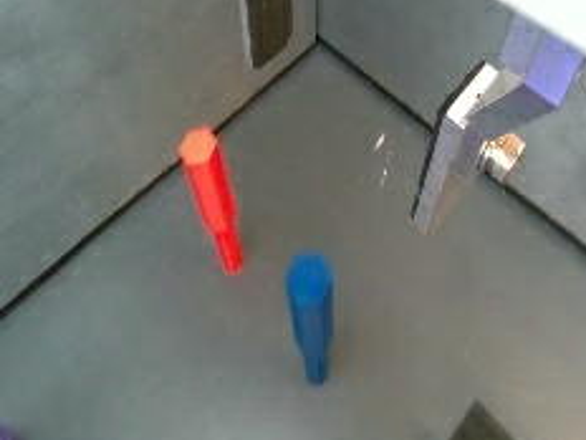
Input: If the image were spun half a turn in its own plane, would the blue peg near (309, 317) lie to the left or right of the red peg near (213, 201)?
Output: left
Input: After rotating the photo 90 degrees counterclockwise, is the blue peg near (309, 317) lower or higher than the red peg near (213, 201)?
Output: higher
